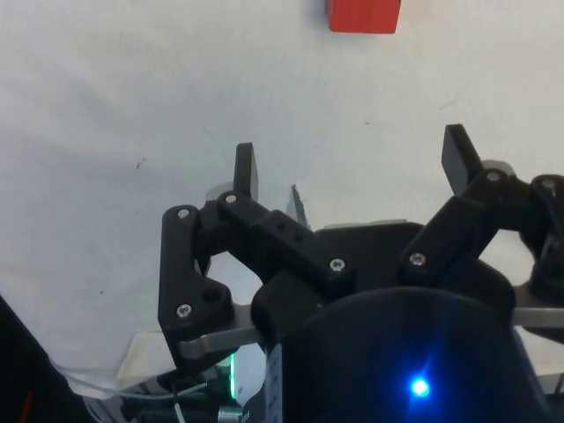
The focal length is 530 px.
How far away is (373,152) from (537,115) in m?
0.155

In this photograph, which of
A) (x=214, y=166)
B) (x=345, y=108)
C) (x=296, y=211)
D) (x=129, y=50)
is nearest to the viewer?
(x=129, y=50)

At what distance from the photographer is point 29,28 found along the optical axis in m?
0.439

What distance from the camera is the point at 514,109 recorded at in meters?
0.506

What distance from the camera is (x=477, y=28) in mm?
452

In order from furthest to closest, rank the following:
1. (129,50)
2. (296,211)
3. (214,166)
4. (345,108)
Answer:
(296,211) > (214,166) > (345,108) > (129,50)

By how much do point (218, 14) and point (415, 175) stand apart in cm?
25.4

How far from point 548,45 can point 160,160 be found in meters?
0.367

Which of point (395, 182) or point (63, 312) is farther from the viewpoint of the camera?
point (63, 312)

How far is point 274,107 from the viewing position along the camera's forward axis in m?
0.495

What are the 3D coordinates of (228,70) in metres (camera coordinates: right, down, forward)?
(-0.048, -0.132, 0.468)

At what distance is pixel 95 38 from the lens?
17.57 inches

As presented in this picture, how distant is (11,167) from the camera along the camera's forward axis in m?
0.532

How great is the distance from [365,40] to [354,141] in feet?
0.331

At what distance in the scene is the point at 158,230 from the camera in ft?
1.959

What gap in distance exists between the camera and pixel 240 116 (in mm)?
500

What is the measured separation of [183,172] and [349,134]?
170 mm

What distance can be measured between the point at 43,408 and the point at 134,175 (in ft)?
2.292

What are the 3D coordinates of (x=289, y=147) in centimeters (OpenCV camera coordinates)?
(0.6, -7.2, 52.5)

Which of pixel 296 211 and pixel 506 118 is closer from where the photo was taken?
pixel 506 118

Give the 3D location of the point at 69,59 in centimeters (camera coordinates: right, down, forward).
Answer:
(-18.2, -13.7, 45.8)

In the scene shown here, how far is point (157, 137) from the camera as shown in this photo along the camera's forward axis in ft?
1.685

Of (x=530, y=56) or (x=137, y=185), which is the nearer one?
(x=530, y=56)
